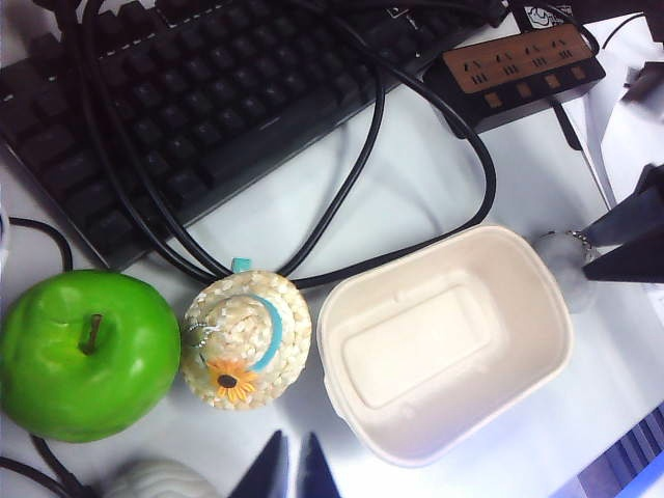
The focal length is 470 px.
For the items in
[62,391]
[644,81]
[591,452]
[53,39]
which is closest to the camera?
[62,391]

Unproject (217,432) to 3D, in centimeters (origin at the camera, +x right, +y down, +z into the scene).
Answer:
(-7.2, 10.6, 27.5)

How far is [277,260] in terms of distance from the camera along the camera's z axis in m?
0.32

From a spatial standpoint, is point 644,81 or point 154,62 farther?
point 644,81

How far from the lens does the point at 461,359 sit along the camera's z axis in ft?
1.14

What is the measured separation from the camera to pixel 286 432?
0.29 metres

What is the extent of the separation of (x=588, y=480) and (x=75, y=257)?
388mm

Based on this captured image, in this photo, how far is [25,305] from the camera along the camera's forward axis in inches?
8.05

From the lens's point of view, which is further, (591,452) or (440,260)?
(591,452)

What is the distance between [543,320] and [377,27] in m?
0.26

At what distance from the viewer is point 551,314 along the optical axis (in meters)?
0.34

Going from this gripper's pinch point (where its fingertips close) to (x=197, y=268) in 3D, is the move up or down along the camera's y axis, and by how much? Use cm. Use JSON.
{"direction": "up", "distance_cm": 2.7}

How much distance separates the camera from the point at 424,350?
0.34 meters

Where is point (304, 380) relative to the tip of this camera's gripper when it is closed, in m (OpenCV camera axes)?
(-0.014, 0.046, 0.208)

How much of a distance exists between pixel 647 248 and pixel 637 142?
0.28 m

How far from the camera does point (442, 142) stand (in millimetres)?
416

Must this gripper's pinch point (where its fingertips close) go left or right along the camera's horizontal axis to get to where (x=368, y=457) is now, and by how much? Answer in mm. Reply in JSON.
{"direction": "right", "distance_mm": 27}

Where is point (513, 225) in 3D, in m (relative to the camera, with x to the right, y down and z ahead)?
(0.151, -0.022, 0.414)

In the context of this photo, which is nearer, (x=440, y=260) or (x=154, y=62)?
(x=154, y=62)

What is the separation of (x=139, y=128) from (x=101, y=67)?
1.55 inches

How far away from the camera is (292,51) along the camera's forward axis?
33.5 centimetres

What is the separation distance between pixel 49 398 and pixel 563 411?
1.135ft

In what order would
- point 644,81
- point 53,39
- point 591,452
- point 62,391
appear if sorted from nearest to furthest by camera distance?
point 62,391
point 53,39
point 644,81
point 591,452

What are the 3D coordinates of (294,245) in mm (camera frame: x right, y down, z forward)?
(-33, -4, 331)

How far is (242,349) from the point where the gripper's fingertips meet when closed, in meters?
0.14

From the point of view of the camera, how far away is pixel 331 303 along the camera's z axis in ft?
0.90

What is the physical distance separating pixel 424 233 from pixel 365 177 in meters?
0.07
